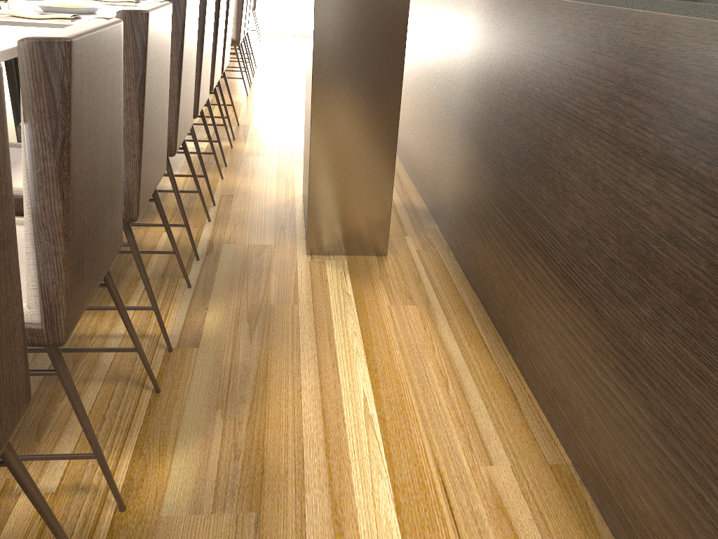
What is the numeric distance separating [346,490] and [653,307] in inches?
28.6

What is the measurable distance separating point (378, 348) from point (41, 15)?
6.01 ft

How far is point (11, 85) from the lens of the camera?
2.84m

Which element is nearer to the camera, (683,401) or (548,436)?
(683,401)

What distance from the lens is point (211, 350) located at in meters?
1.77

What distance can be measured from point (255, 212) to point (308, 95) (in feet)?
2.08

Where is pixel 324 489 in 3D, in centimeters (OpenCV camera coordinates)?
(-7, 53, 133)

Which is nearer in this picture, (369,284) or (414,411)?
(414,411)

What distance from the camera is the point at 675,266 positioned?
3.53 feet

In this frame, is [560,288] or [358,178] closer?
[560,288]

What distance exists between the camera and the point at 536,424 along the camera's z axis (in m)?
1.57

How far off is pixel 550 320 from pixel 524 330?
177 mm

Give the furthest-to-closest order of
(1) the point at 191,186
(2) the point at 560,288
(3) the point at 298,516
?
(1) the point at 191,186
(2) the point at 560,288
(3) the point at 298,516

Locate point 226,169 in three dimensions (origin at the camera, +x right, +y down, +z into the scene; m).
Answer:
(-0.70, -0.39, 3.30)

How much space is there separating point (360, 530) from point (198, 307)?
0.98m

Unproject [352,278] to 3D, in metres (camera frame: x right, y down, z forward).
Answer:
(-0.02, 0.13, 2.24)

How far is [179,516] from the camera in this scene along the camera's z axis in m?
1.24

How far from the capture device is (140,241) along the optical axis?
2410mm

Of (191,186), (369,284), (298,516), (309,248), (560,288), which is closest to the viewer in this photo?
(298,516)

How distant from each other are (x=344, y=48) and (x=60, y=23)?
1.12 metres

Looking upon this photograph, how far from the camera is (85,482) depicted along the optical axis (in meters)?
1.31

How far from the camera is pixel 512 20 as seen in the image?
1869 millimetres

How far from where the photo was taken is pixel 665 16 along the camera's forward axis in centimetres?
112
